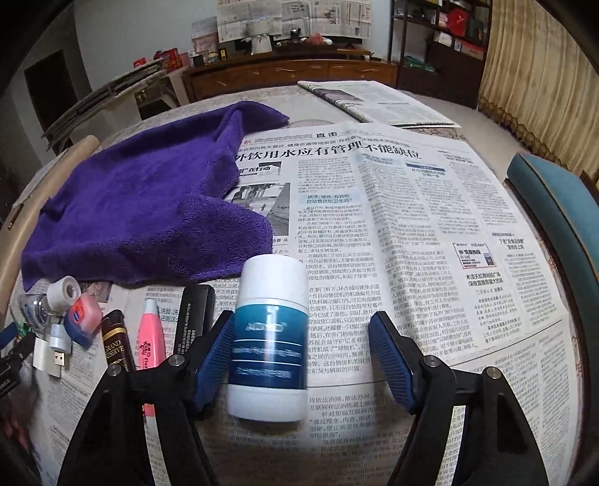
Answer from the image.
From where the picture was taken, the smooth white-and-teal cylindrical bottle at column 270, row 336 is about 0.091 m away.
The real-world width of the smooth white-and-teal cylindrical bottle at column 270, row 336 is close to 0.033 m.
